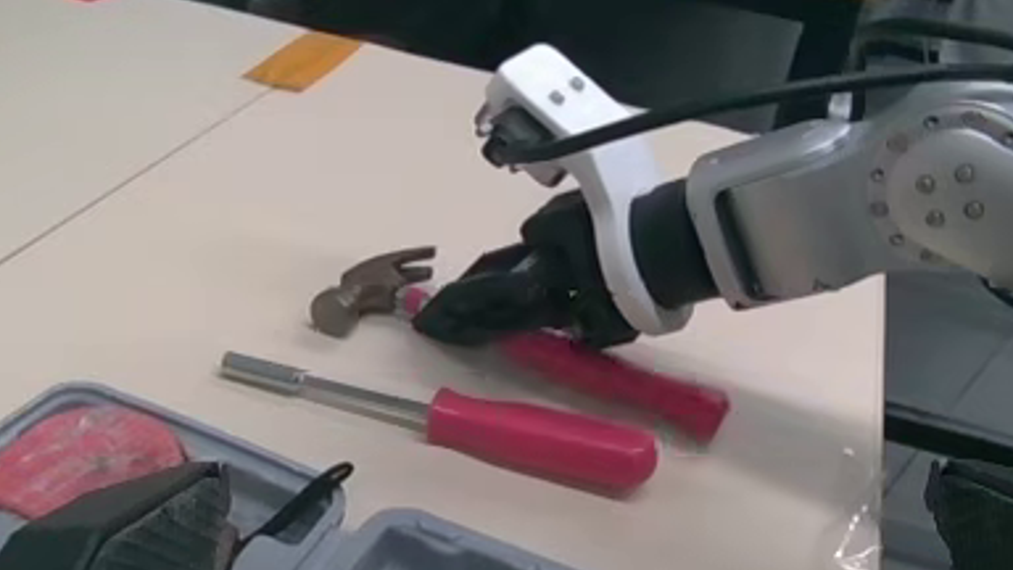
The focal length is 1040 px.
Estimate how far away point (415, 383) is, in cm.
42.6
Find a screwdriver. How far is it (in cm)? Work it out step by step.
Position in the image: (547, 442)
Edge pixels: (220, 367), (654, 467)
Size in the image = sqrt((654 - 220)^2 + (467 - 367)^2) = 445 px
Physical size ≈ 17.3 cm
Depth = focal length * physical size / size in the image = 1040 * 17.3 / 445 = 40.4 cm
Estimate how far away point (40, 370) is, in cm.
40.1
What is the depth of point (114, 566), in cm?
7.6
